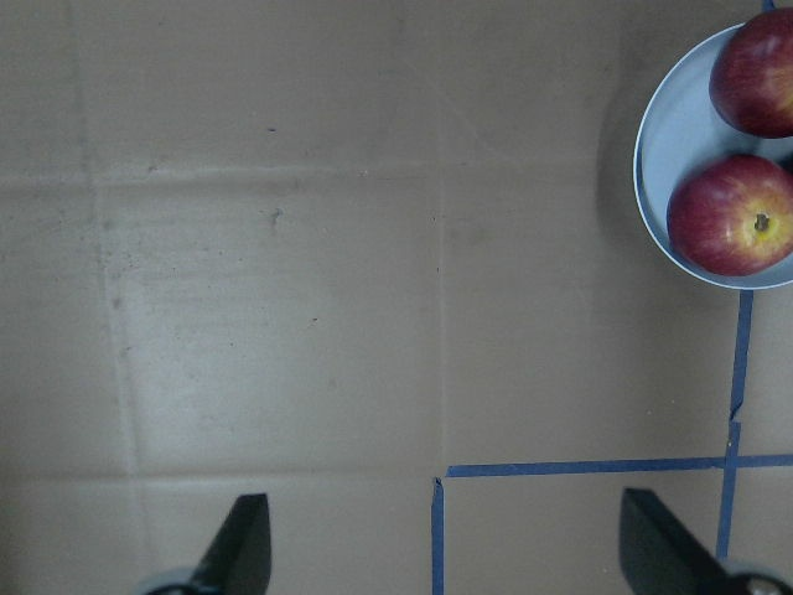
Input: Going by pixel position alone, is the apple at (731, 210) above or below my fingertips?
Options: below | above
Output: above
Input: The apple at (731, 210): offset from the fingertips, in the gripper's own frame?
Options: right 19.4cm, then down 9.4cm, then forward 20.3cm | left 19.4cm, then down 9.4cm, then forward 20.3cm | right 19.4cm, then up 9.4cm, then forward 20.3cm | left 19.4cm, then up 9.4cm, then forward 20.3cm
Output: right 19.4cm, then up 9.4cm, then forward 20.3cm
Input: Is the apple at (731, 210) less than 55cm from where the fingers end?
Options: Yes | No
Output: Yes
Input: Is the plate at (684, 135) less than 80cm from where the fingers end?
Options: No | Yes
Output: Yes
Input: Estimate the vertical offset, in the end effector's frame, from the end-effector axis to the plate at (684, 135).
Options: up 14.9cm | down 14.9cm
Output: up 14.9cm
